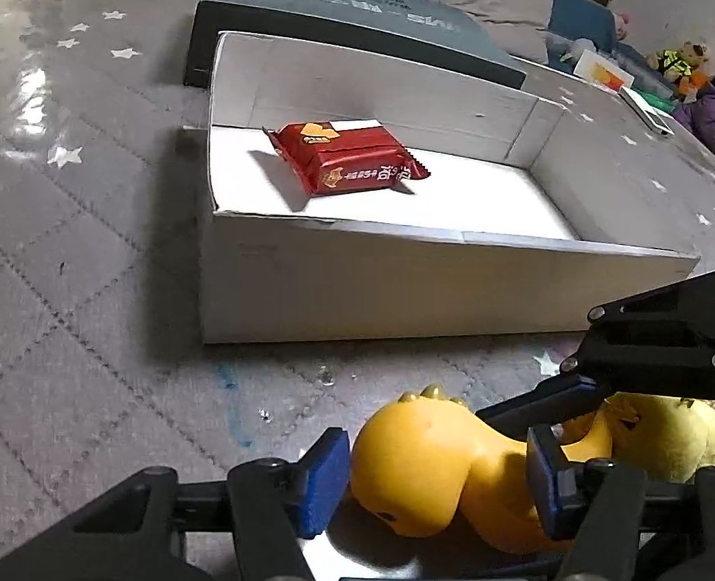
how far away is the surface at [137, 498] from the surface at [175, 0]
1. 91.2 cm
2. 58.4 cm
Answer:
2.
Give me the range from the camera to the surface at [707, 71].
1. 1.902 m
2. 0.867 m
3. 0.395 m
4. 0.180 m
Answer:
1.
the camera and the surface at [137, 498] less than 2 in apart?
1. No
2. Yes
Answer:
1.
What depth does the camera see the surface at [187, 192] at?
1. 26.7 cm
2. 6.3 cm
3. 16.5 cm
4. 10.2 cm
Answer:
1.
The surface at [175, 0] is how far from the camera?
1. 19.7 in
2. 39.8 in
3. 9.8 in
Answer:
1.
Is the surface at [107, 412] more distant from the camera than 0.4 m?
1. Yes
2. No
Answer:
2.
